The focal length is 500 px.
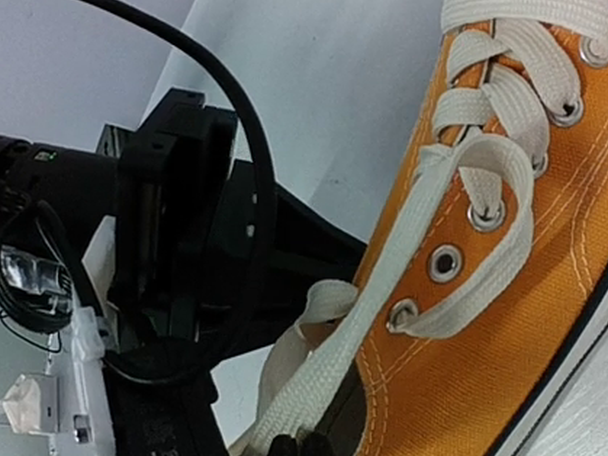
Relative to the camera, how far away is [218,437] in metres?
0.097

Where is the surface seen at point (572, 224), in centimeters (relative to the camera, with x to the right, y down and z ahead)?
(6.4, 0.0, 10.8)

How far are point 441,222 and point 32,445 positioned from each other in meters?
2.027

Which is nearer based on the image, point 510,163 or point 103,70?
point 510,163

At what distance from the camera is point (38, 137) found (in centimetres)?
55.1

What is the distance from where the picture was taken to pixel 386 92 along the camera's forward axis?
0.733ft

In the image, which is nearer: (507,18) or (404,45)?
(507,18)

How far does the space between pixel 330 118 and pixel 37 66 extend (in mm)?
412

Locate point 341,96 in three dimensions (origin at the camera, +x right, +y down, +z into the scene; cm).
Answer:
(2.0, -6.8, 25.1)

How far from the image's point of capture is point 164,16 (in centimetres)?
50.4

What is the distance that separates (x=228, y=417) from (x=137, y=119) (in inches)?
16.26

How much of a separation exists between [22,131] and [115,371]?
0.546 metres

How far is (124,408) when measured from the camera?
0.100 m

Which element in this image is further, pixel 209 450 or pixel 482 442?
pixel 482 442

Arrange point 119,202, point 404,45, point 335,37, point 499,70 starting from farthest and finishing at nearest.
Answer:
point 335,37 → point 404,45 → point 119,202 → point 499,70

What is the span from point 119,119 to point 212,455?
21.79 inches

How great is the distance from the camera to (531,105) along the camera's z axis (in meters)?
0.108

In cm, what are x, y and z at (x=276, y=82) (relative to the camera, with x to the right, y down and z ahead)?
(-1.8, -9.3, 30.9)

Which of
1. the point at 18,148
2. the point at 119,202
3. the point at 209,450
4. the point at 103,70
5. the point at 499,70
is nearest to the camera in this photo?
the point at 209,450

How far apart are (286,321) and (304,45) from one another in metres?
0.186

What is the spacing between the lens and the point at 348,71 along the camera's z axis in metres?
0.249

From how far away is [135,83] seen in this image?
1.800 feet

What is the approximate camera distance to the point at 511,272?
0.110 m
